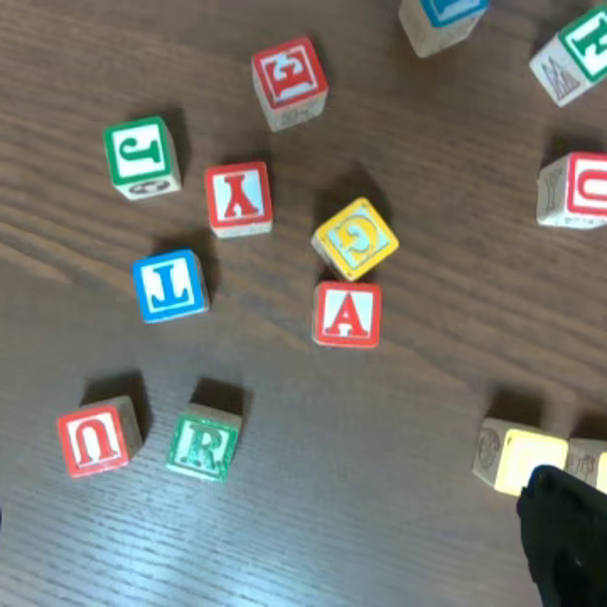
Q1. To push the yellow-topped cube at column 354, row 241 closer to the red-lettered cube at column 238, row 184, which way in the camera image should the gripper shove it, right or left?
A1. Left

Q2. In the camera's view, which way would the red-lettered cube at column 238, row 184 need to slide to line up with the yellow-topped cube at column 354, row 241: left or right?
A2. Right

